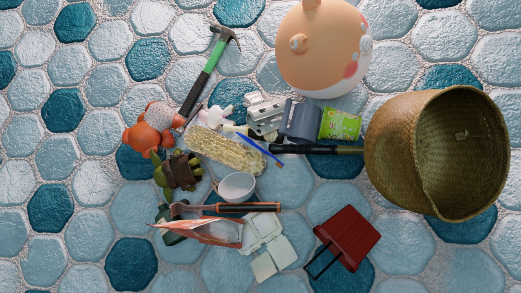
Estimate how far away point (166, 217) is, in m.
1.066
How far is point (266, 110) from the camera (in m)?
1.033
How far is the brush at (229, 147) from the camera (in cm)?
110.8
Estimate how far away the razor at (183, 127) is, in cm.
114.9
